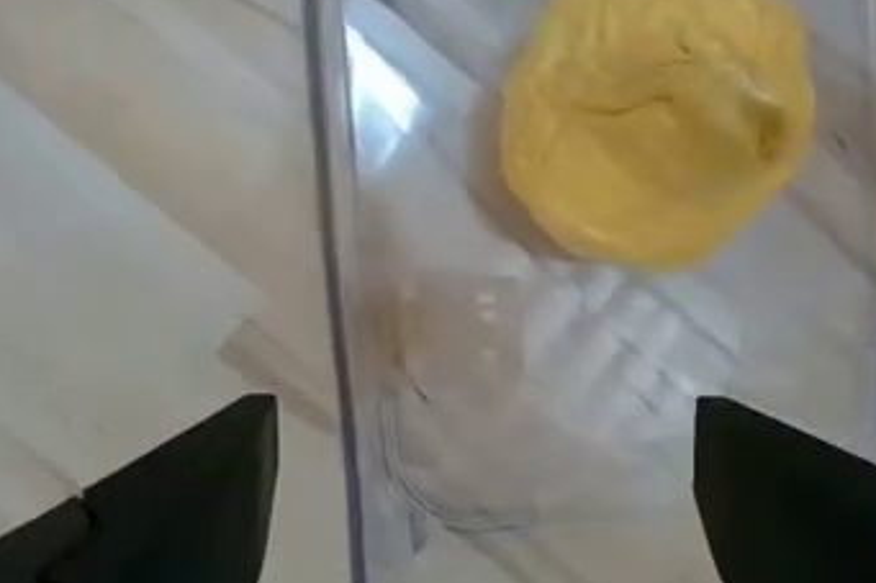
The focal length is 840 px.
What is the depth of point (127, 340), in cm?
21.9
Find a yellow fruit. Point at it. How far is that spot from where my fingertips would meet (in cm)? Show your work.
Where the fingertips would meet: at (487, 427), depth ≈ 10.9 cm
Yellow fruit: at (658, 104), depth ≈ 16.6 cm
Forward = object depth - fingertip depth = 16.6 - 10.9 = 5.7 cm
Right of the fingertips ≈ 4.0 cm
Down from the fingertips ≈ -5.5 cm
Straight-line distance = √(forward² + right² + down²) = √(5.7² + 4.0² + (-5.5)²) = 8.9 cm
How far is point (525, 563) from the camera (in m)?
0.234
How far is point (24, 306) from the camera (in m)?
0.216
